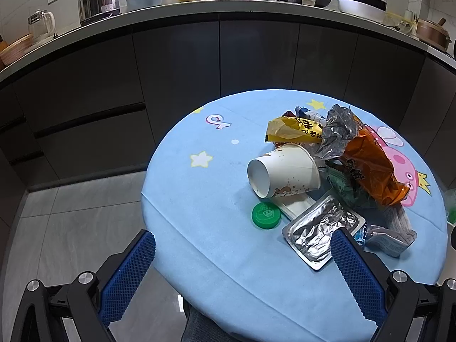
1. After mirroring the image left-to-right, which would appear higher, the yellow wrapper or the foil pouch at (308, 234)?
the yellow wrapper
2. Where should a robot be, left or right of the foil pouch, to pull it away from the side edge of the picture it's nearest?
left
